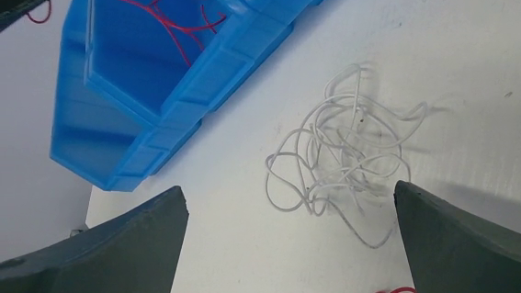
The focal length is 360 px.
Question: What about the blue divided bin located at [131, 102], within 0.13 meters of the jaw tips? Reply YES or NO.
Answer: NO

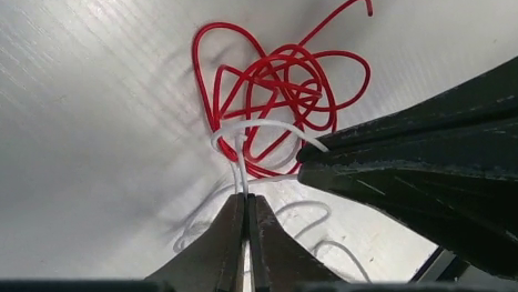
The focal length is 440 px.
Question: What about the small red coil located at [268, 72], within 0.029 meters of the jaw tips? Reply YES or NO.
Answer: NO

